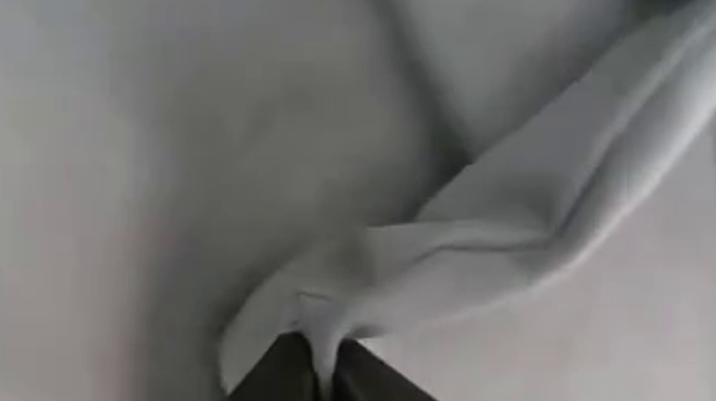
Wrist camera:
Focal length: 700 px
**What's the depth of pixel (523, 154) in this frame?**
Approximately 13.5 cm

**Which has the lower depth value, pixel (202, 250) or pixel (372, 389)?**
Pixel (372, 389)

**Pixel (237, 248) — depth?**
Approximately 12.1 cm

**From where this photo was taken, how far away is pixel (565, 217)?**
Approximately 13.3 cm

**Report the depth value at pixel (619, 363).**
Approximately 14.9 cm

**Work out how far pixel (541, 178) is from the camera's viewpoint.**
Approximately 13.3 cm

